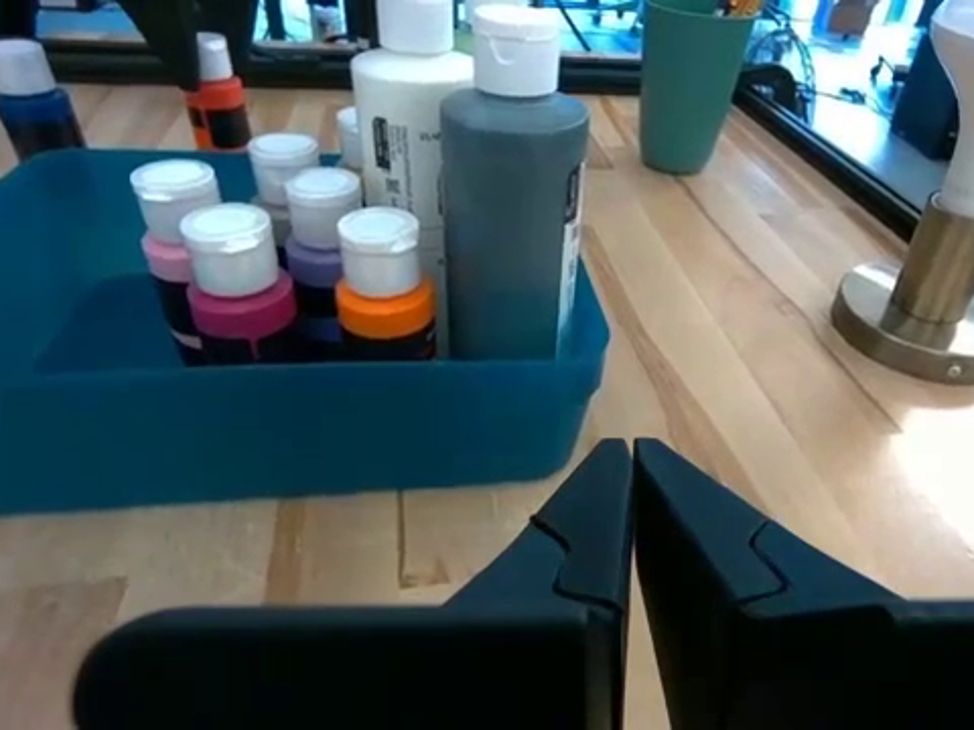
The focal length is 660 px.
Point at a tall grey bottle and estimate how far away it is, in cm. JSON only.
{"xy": [514, 128], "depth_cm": 20.3}
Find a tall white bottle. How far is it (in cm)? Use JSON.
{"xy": [406, 74], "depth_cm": 23.3}
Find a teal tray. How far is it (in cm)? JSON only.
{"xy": [82, 426], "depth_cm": 20.8}
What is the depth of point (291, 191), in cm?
23.6
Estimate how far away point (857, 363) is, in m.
0.356
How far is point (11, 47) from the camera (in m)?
0.341
